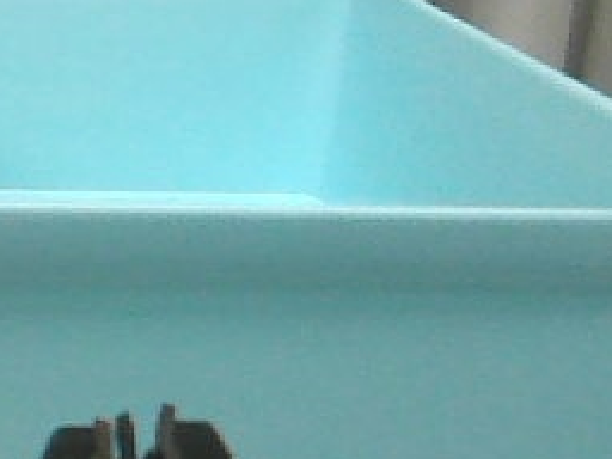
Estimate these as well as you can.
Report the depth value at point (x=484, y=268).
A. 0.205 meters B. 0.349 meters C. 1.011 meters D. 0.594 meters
A
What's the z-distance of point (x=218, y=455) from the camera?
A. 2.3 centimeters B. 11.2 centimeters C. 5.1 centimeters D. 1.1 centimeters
B
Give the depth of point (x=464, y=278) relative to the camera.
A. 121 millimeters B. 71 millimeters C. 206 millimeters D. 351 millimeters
C
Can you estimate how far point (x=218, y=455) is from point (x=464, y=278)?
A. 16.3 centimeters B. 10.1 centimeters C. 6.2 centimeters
B
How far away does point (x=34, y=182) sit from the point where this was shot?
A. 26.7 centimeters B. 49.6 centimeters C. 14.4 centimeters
B
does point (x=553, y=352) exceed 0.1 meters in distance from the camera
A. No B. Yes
B
